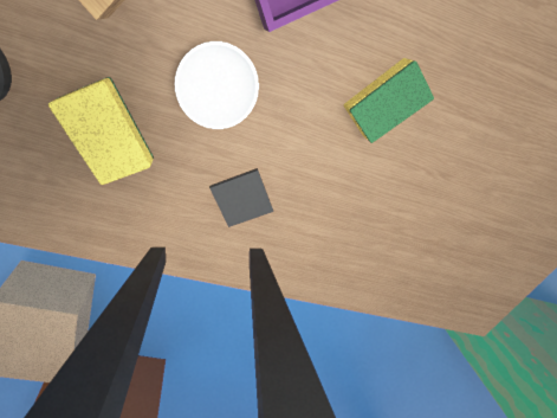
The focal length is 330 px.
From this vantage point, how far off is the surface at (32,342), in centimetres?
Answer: 125.9
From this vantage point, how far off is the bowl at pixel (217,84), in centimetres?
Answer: 40.3
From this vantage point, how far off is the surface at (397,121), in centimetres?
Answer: 44.3
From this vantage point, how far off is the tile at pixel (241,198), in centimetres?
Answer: 48.7
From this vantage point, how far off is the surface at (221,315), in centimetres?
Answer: 168.5
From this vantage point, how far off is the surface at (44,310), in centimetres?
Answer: 118.1
